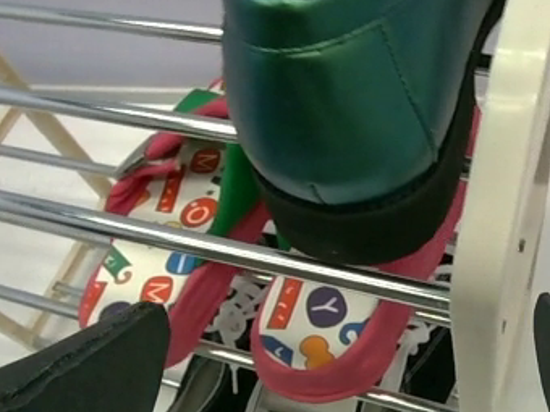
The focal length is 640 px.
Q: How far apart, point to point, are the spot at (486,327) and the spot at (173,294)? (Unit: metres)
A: 0.226m.
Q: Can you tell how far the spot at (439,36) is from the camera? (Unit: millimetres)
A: 197mm.
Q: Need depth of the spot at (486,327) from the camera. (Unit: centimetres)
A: 21.4cm.
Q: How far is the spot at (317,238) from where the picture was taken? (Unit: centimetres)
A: 22.3cm.
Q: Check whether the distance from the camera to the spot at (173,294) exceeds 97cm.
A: No.
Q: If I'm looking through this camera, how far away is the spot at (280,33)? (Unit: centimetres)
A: 16.5cm.
